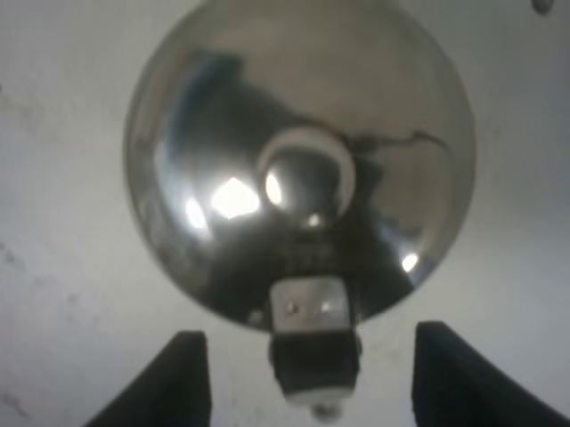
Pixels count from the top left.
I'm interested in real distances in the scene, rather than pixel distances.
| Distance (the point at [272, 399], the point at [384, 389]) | 1.8 in |
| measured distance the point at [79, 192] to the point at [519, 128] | 6.5 in |
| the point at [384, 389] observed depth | 8.7 in |
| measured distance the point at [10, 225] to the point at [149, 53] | 3.3 in |
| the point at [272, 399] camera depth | 8.7 in |
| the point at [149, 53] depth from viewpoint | 7.7 in |
